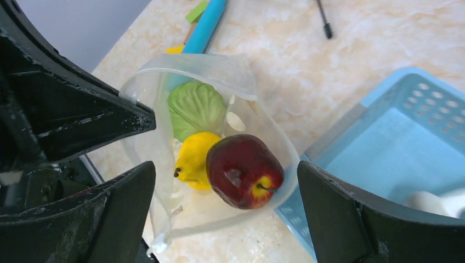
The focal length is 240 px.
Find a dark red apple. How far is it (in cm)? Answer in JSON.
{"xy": [244, 168], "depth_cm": 22.0}
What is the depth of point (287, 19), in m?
0.41
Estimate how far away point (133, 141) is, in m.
0.21
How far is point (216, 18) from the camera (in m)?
0.45
